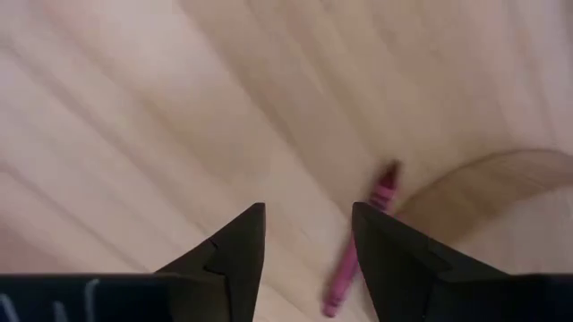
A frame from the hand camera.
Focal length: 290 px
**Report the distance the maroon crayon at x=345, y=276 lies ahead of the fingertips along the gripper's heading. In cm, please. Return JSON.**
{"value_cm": 2.4}

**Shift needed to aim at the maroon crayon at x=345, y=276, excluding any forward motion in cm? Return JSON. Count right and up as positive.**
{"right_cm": 2.1, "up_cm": -5.2}

